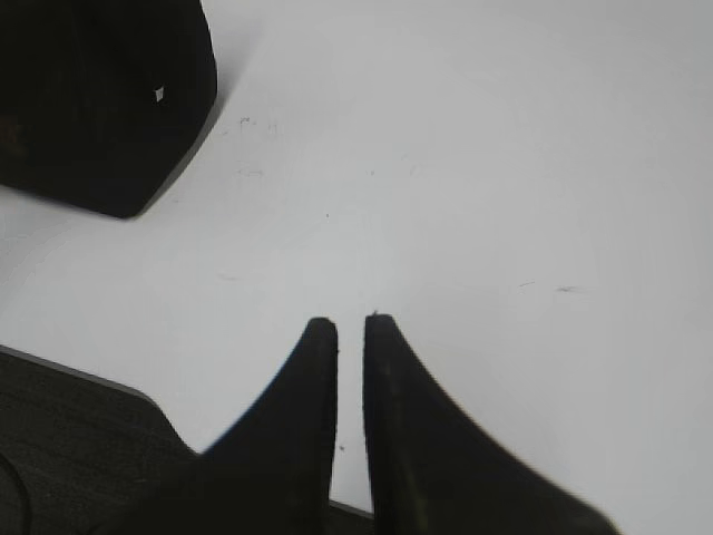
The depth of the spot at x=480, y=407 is 13.4 in.
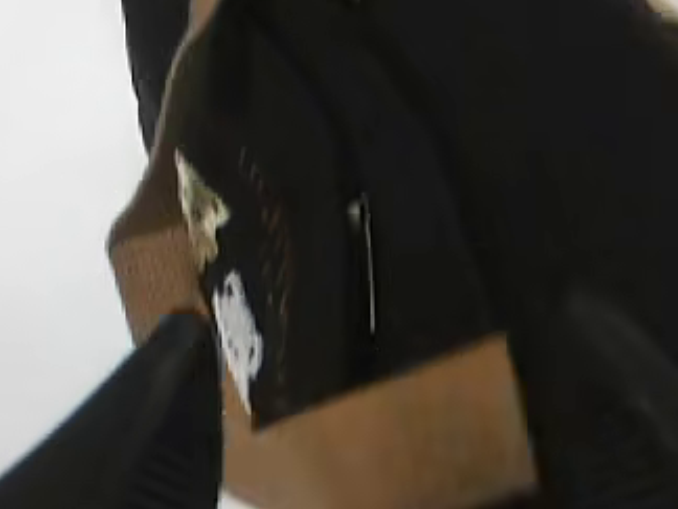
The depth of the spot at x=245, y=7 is 9.2 in.
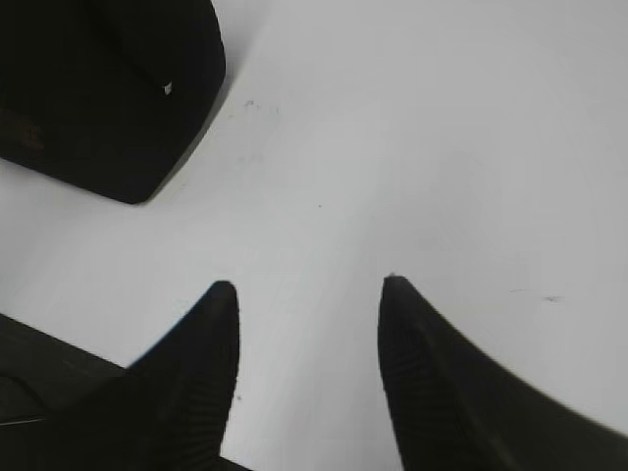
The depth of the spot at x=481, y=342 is 13.4 in.
